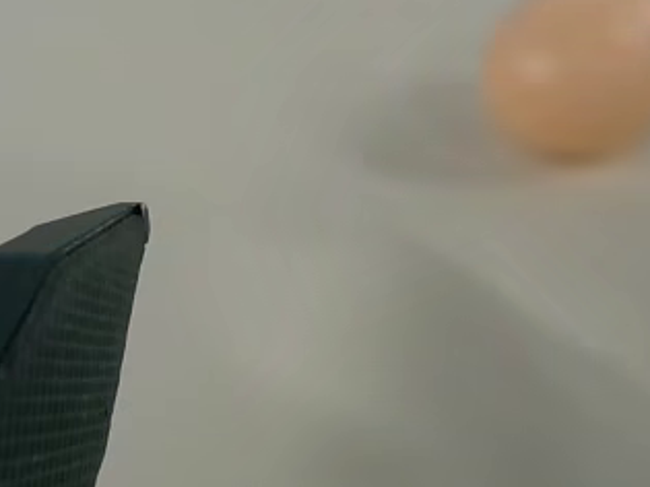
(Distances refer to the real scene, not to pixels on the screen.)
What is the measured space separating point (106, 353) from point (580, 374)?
0.076 metres

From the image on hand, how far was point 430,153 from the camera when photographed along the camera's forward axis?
0.597 ft

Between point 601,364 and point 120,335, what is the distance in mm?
77

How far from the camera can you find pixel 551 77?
0.165m

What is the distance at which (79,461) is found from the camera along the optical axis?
0.261 feet

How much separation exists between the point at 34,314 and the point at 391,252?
9.6cm

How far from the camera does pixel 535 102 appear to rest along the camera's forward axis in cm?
16.8

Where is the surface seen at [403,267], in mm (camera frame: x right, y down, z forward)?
(15, 4, 156)

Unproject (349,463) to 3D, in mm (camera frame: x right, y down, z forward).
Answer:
(4, 32, 120)

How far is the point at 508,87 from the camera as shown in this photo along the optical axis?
170mm

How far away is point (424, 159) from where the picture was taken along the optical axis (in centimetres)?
18.1

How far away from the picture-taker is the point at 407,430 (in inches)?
4.92

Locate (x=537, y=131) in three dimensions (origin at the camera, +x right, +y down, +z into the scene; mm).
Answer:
(45, -24, 171)

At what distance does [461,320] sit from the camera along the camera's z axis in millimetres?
143

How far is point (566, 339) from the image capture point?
13.6 centimetres

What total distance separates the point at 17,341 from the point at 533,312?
97mm

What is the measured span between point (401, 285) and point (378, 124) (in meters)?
0.054
